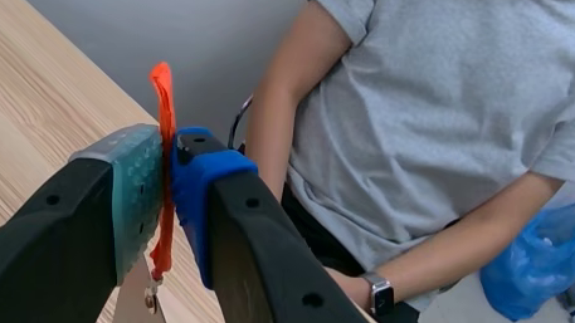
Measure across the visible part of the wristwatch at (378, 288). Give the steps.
True size ≈ 6.4 cm
Opposite edges: (375, 273), (384, 314)
Apparent size = √((384 − 375)² + (314 − 273)²) = 42 px
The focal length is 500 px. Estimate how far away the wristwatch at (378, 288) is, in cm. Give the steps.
Distance = focal length × true size / apparent size = 500 × 6.4 / 42 = 76.2 cm
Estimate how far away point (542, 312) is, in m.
1.806
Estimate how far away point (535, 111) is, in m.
0.710
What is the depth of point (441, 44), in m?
0.721
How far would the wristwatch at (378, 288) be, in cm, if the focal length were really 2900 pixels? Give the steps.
Distance = focal length × true size / apparent size = 2900 × 6.4 / 42 = 441.9 cm
